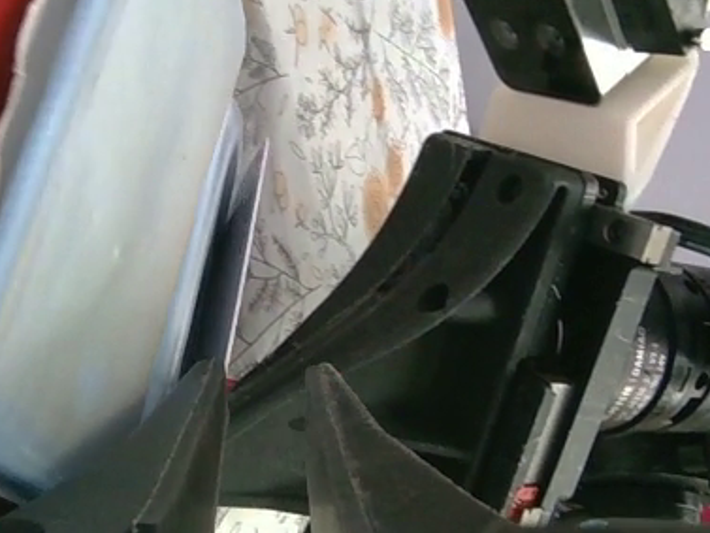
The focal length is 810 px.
What is the direct line distance between point (313, 113) and point (339, 490)? Answer in inches. Reply in plain English. -> Taking depth into account, point (313, 113) and point (339, 490) are 9.6 inches apart.
How much distance separates the camera from point (336, 402)? Answer in inches. Reply in plain English. -> The estimated depth of point (336, 402) from the camera is 4.7 inches.
What's the camera depth reading for point (257, 341)? Answer in inches. Reply in plain English. -> Point (257, 341) has a depth from the camera of 10.3 inches.
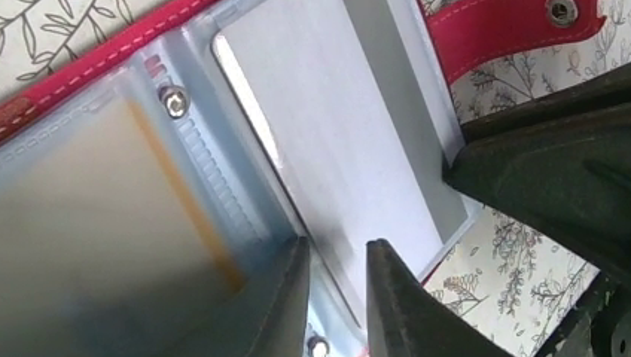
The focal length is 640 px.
What is the direct line distance between point (561, 211) and point (27, 354)? Answer in inches. Reply in plain English. -> Taking depth into account, point (561, 211) and point (27, 354) are 5.2 inches apart.
How much distance separates the camera from point (615, 103)? Answer in inches. Reply in plain English. -> The estimated depth of point (615, 103) from the camera is 6.8 inches.
What's the camera depth reading for point (481, 274)? Answer in inches. Reply in plain English. -> Point (481, 274) has a depth from the camera of 8.5 inches.
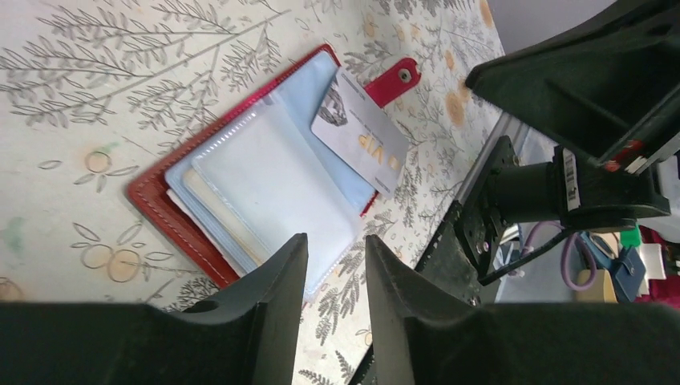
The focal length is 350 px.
What is the direct line distance between point (482, 227) and point (211, 121)? Answer in inches. Reply in plain English. -> Taking depth into account, point (482, 227) and point (211, 121) are 11.3 inches apart.
How much distance separates the camera from point (279, 259)? Answer in inches. Reply in plain English. -> The estimated depth of point (279, 259) from the camera is 4.4 inches.
What's the camera depth reading for point (482, 227)? Answer in inches. Reply in plain English. -> Point (482, 227) has a depth from the camera of 14.0 inches.
